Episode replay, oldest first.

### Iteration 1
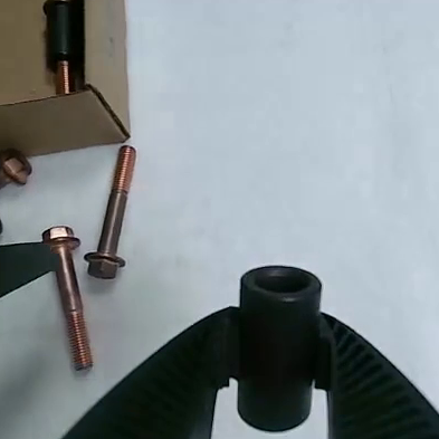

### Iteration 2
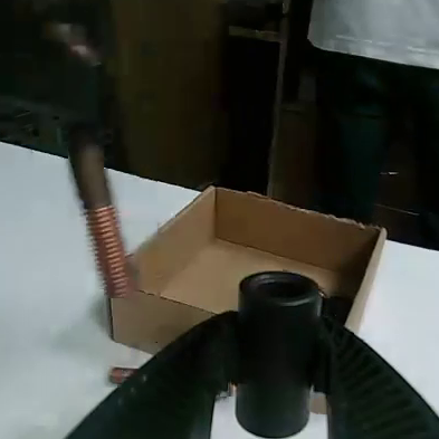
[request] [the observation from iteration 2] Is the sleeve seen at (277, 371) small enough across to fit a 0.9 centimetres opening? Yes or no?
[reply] No
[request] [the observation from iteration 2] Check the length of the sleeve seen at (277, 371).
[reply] 4.6 centimetres
